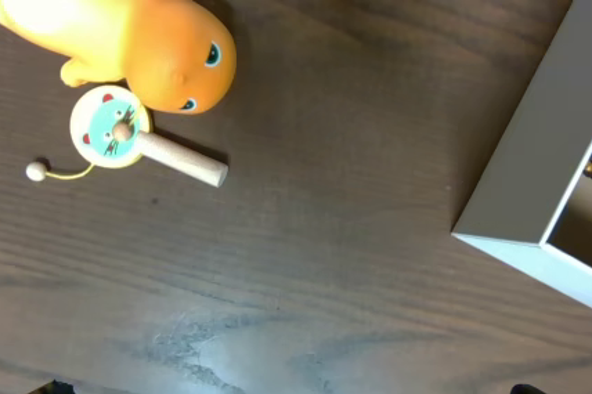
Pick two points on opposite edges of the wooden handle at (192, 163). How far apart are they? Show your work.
Real span ≈ 5.9 cm
Endpoints: (136, 139), (224, 177)
Apparent span = √((224 - 136)² + (177 - 139)²) = 96 px
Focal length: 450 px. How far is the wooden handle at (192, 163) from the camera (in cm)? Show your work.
Distance = focal length × real span / apparent span = 450 × 5.9 / 96 = 27.7 cm
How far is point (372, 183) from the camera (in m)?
0.295
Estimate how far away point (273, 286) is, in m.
0.299
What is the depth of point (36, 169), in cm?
28.0
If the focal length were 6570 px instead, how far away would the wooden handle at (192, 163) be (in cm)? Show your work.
Distance = focal length × real span / apparent span = 6570 × 5.9 / 96 = 403.8 cm
